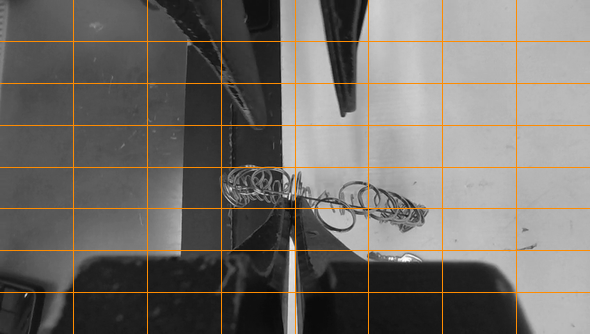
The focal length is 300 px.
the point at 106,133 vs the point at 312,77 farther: the point at 106,133
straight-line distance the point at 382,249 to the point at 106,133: 38.9 centimeters
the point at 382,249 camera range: 30.7 centimeters
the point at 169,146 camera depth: 38.4 centimeters
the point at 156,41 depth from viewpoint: 40.9 centimeters
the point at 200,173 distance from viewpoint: 36.8 centimeters
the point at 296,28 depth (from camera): 35.7 centimeters
